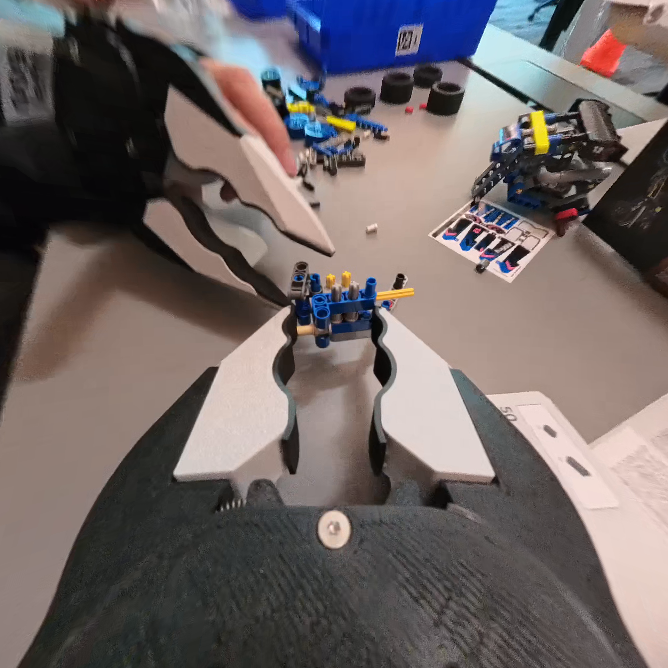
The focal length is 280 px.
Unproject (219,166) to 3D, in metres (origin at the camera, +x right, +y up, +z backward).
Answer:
(-0.056, 0.082, -0.136)

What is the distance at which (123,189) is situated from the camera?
0.161 metres

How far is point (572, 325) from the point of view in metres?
0.200

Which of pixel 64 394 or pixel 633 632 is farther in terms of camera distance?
pixel 64 394

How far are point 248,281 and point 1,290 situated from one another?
0.210 meters

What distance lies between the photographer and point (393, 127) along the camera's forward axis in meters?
0.356

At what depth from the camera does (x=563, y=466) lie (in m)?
0.140

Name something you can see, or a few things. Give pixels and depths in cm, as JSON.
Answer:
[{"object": "blue bin", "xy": [390, 32], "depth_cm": 41.9}, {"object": "small blue sub-assembly", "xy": [336, 307], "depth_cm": 13.2}, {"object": "sticker sheet", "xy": [491, 238], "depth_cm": 24.8}, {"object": "partly built vehicle", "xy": [549, 159], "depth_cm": 23.8}]

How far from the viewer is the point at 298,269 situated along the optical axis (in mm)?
145

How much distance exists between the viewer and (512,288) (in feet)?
0.716

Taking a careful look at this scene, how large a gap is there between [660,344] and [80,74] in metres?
0.374

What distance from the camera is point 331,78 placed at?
44.0 cm

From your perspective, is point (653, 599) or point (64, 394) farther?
point (64, 394)

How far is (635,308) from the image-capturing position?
0.681 ft

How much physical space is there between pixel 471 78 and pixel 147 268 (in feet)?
1.795

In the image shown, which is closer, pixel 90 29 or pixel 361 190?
pixel 90 29

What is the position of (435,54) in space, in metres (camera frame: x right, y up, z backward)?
(0.168, 0.462, -0.463)

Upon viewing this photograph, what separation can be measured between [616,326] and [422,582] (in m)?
0.247
